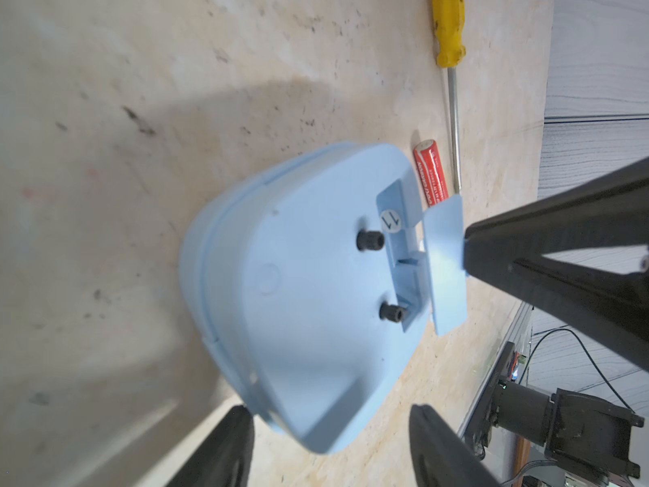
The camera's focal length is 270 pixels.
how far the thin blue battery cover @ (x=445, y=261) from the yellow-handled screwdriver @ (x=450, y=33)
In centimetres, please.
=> 14.9
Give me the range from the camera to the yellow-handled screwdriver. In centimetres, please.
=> 16.3
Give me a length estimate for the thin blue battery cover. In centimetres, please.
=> 4.7
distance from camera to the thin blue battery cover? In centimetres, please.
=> 9.2
